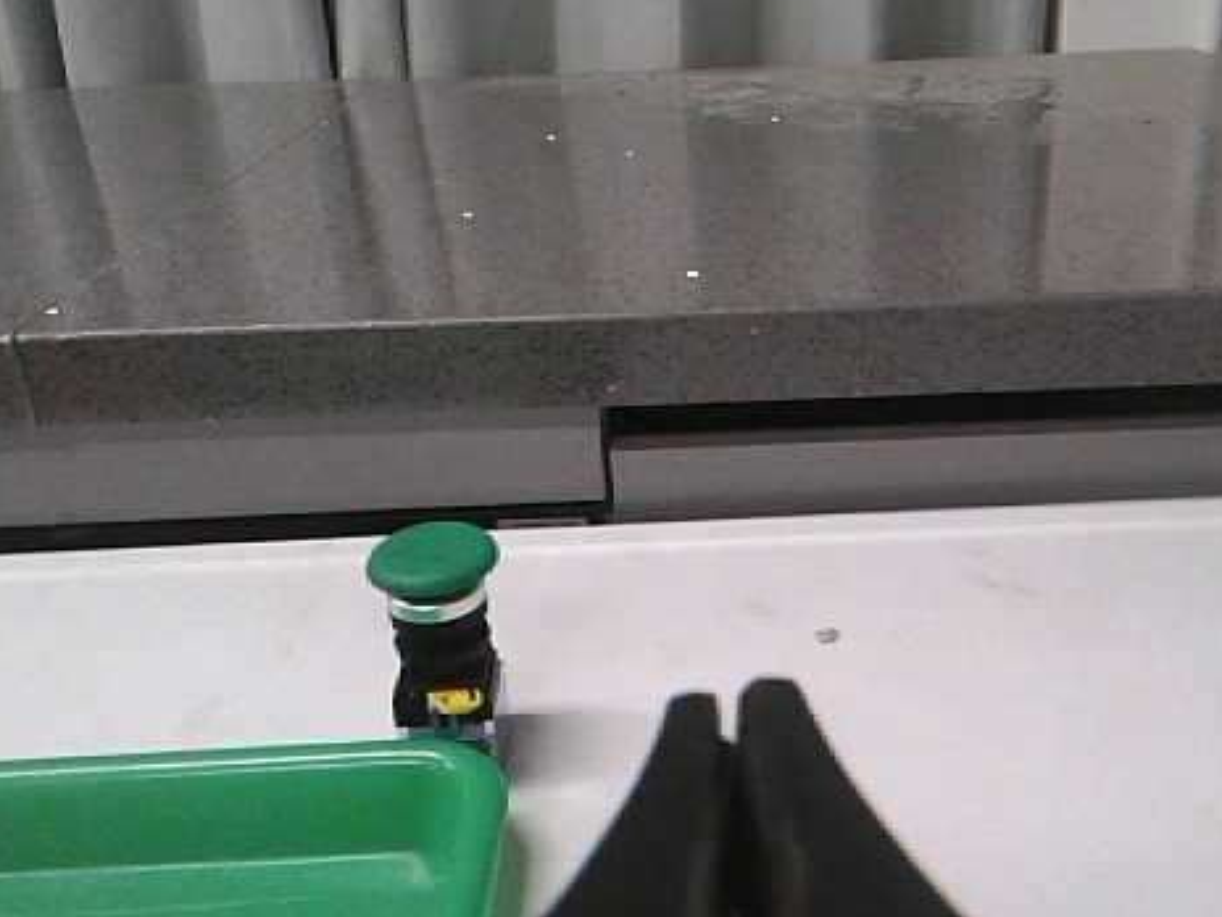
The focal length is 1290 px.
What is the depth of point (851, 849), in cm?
8.4
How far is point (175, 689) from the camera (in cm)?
46.1
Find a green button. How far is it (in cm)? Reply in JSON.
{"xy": [433, 559], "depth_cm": 38.4}
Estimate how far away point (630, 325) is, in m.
0.512
